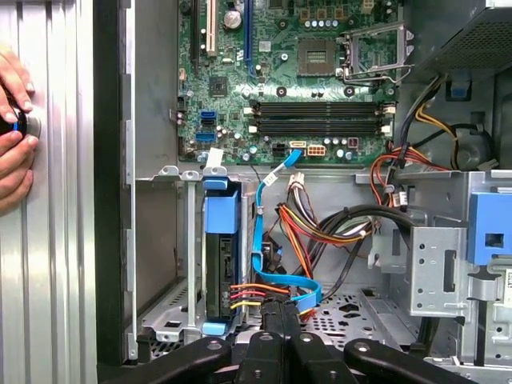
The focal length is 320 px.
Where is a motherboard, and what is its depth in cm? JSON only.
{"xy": [282, 76], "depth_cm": 35.9}
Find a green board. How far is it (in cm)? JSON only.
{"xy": [221, 84], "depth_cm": 36.4}
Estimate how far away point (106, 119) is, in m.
0.22
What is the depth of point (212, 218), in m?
0.23
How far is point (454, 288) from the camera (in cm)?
21.1
